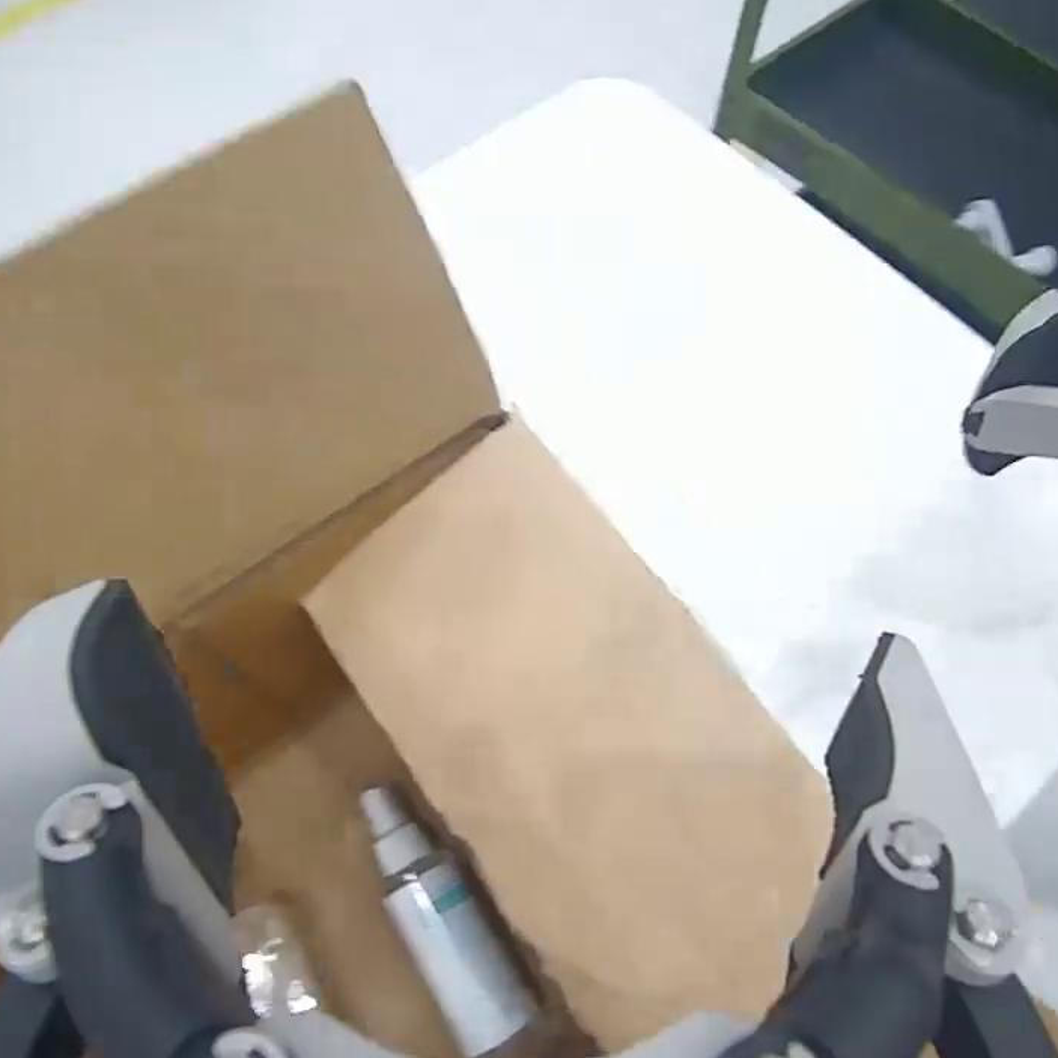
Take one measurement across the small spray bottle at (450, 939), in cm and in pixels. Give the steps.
Real size ≈ 12.4 cm
Opposite edges: (370, 789), (505, 1041)
Size in the image = sqrt((505 - 370)^2 + (1041 - 789)^2) = 286 px
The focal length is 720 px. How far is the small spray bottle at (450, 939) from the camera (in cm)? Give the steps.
Depth = focal length * real size / size in the image = 720 * 12.4 / 286 = 31.2 cm
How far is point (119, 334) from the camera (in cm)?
21.2
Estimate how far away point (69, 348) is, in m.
0.21
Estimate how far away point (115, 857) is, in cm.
7.5
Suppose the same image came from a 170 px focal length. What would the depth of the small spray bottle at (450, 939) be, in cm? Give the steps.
Depth = focal length * real size / size in the image = 170 * 12.4 / 286 = 7.4 cm
